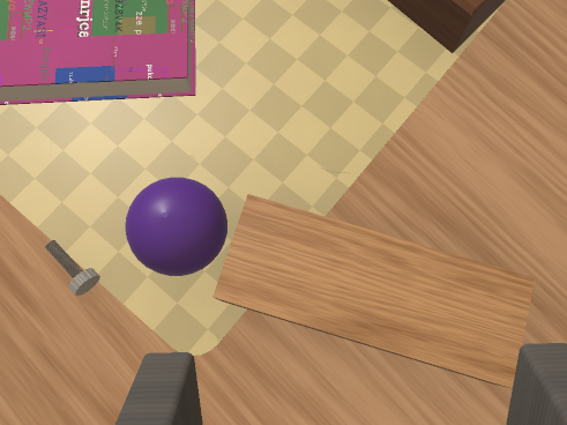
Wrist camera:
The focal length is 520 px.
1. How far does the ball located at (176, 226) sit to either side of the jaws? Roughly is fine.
left: 6 cm
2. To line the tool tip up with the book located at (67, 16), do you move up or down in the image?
up
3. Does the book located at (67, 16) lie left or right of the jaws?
left
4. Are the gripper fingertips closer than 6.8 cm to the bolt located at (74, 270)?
no
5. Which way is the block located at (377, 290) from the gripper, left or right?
right
